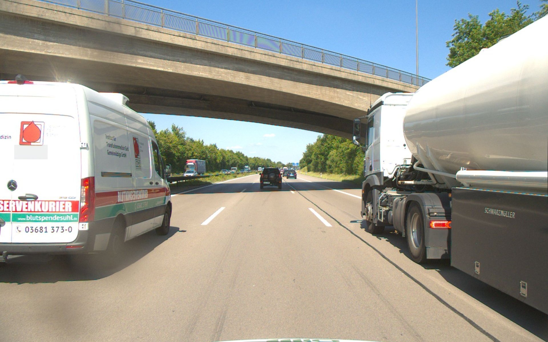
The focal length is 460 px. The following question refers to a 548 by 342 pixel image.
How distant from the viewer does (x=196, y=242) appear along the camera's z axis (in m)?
9.65

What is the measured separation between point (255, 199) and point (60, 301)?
60.2 feet

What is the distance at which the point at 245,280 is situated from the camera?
6.31 meters

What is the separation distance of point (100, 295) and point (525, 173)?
495cm

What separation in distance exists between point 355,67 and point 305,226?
2430cm

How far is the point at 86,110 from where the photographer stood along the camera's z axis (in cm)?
605

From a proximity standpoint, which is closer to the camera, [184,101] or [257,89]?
[257,89]

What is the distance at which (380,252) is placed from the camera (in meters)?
8.70

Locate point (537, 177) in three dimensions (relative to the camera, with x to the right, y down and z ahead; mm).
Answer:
(2587, 92, 4603)

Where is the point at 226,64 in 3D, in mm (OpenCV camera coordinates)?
(-2987, -5699, 26464)

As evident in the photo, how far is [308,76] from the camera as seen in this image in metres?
31.3

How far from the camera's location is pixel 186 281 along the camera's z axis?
6250mm

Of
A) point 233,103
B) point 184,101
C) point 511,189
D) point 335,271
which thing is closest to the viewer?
point 511,189

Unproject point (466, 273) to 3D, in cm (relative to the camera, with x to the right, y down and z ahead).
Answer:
(269, 144, 661)

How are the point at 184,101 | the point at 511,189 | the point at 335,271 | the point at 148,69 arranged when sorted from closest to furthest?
the point at 511,189
the point at 335,271
the point at 148,69
the point at 184,101

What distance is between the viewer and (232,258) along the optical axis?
791 cm

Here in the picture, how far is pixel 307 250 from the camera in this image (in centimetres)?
885

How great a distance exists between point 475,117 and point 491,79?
0.59 meters

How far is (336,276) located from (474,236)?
1.96m

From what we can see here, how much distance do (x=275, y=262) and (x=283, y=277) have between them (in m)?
1.08

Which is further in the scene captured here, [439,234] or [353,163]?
[353,163]

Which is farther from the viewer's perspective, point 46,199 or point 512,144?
point 512,144

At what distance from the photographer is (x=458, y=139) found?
6915mm
